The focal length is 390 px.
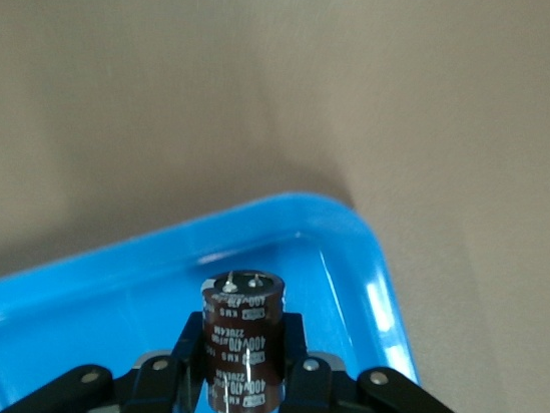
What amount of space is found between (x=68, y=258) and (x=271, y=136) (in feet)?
0.409

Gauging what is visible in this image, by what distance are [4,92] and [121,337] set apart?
0.138 metres

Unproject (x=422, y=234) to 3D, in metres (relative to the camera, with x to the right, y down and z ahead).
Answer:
(0.071, 0.013, 0.189)

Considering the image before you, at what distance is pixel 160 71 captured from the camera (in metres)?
0.184

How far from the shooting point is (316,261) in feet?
0.624

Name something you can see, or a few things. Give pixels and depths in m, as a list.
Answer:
- capacitor (240, 343): 0.133 m

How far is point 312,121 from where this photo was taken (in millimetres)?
184

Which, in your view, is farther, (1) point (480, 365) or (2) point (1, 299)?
(1) point (480, 365)

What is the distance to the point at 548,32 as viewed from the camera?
17.0 cm

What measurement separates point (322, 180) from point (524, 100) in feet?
0.322

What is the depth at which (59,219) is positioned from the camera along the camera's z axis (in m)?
0.200

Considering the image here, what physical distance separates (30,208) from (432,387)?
9.01 inches

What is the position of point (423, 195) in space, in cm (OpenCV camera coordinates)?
(7.1, -0.5, 18.6)

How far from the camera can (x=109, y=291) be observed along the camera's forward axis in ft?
0.654

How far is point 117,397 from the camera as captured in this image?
0.109 metres

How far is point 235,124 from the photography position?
18.6 cm

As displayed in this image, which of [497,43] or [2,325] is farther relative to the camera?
[2,325]
